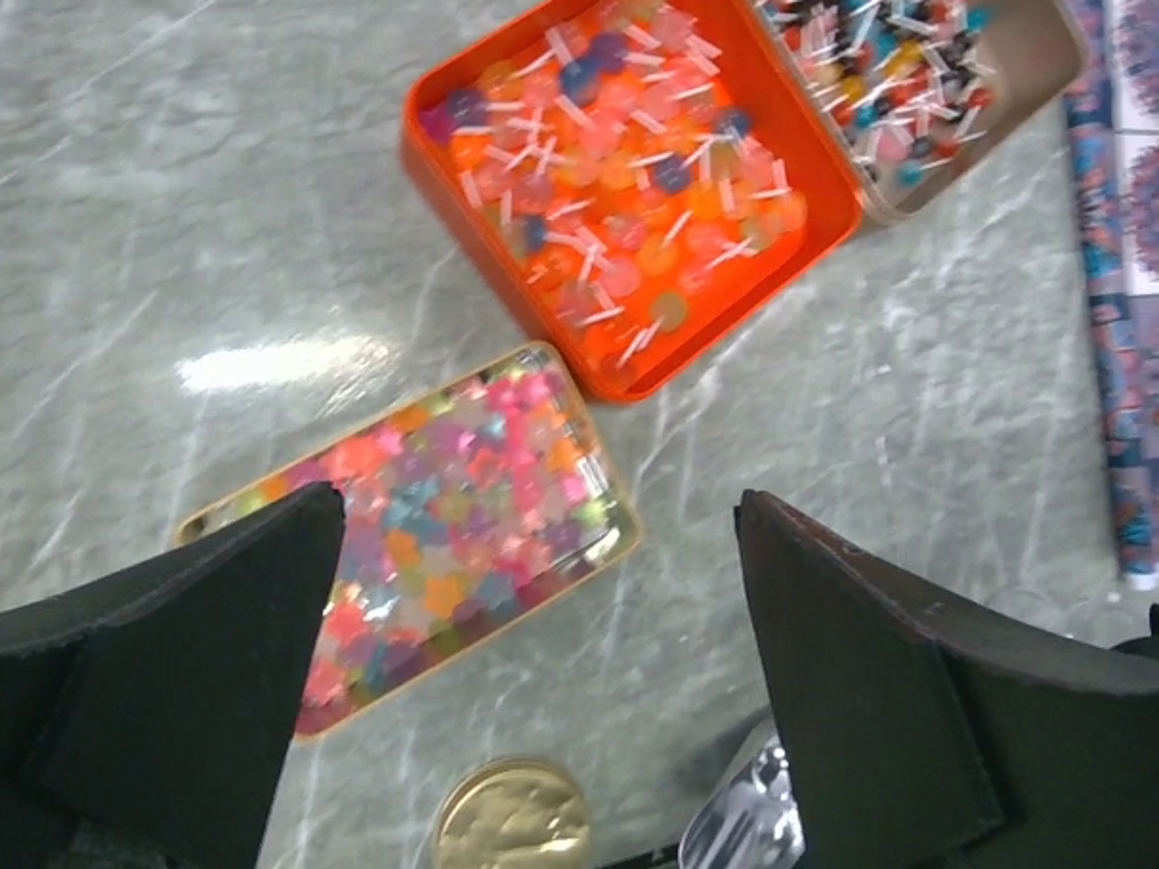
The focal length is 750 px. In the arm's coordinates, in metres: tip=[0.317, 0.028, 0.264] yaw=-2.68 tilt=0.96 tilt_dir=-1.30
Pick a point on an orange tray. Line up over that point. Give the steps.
Orange tray: at (789, 128)
Going straight down, the gripper lands at: (437, 471)
Error right in the picture ≈ 0.185 m
Error up in the picture ≈ 0.192 m
Picture right, in the arm's axes = (cos(yaw), sin(yaw)) = (cos(-2.68), sin(-2.68)) = (-0.895, -0.445)
Picture up, in the arm's axes = (-sin(yaw), cos(yaw)) = (0.445, -0.895)
Move = error right * picture right + error up * picture up = 0.185 * (-0.895, -0.445) + 0.192 * (0.445, -0.895) = (-0.080, -0.254) m
Goal = tip + move = (0.317, 0.028) + (-0.080, -0.254) = (0.237, -0.226) m
Length of the move = sqrt((-0.080)^2 + (-0.254)^2) = 0.266 m
Lined up before the move (within 0.02 m)? 0.266 >= 0.02, so no
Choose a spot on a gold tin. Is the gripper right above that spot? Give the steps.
Gold tin: at (518, 812)
Going straight down, the gripper lands at: (437, 471)
Error right in the picture ≈ 0.047 m
Error up in the picture ≈ -0.182 m
Picture right, in the arm's axes = (cos(yaw), sin(yaw)) = (cos(-2.68), sin(-2.68)) = (-0.895, -0.445)
Picture up, in the arm's axes = (-sin(yaw), cos(yaw)) = (0.445, -0.895)
Move = error right * picture right + error up * picture up = 0.047 * (-0.895, -0.445) + (-0.182) * (0.445, -0.895) = (-0.123, 0.142) m
Goal = tip + move = (0.317, 0.028) + (-0.123, 0.142) = (0.194, 0.170) m
Length of the move = sqrt((-0.123)^2 + 0.142^2) = 0.188 m
Lined up (within 0.02 m)? 0.188 >= 0.02, so no
